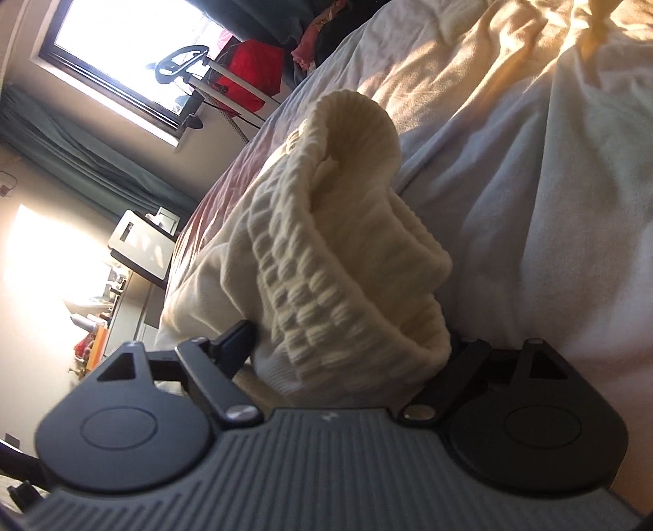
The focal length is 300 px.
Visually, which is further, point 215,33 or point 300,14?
point 215,33

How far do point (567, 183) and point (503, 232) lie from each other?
42 millimetres

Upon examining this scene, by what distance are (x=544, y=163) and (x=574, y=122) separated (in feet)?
0.11

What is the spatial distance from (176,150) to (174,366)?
1.93 meters

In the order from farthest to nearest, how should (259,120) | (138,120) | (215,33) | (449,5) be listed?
(138,120) > (215,33) > (259,120) > (449,5)

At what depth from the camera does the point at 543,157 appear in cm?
12.2

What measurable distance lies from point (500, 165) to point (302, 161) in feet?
0.37

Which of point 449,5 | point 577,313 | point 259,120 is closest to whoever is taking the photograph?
point 577,313

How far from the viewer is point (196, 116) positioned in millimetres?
1514

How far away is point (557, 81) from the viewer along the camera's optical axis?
124 millimetres

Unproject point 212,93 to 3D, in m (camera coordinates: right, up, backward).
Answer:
(-0.453, 0.602, -0.970)

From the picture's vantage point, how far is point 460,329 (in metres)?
0.13

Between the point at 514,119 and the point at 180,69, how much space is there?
1.13 meters

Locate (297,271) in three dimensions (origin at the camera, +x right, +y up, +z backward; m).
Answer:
(-0.010, -0.005, -0.088)

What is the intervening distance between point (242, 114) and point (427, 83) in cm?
97.9

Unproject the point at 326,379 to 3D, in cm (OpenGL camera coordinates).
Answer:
(-0.2, -3.9, -8.9)

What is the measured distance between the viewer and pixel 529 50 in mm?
161

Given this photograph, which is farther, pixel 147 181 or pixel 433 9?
pixel 147 181

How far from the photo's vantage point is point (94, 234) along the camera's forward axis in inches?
63.41

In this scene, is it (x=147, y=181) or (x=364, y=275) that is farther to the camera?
(x=147, y=181)

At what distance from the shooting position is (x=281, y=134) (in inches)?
20.22

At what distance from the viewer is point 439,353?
0.08m

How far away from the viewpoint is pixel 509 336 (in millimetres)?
108
